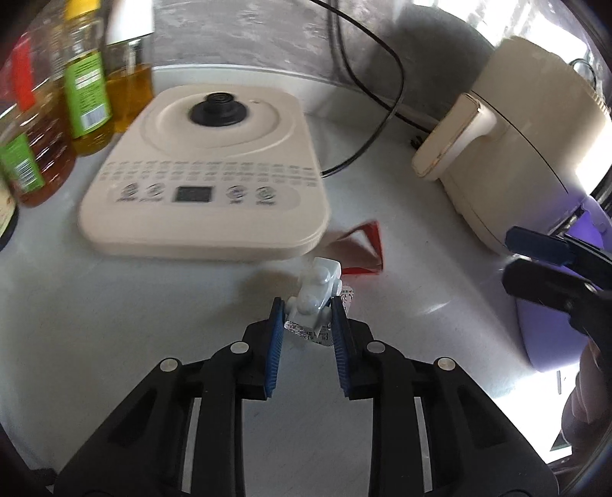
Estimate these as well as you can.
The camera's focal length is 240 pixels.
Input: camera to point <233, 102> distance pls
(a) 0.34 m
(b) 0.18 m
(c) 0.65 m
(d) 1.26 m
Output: (b) 0.18 m
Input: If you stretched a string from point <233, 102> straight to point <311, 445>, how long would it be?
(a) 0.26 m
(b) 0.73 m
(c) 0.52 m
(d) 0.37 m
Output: (a) 0.26 m
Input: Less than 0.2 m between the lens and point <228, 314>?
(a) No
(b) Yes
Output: (b) Yes
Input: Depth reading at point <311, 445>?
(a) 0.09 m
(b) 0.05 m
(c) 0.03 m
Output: (a) 0.09 m
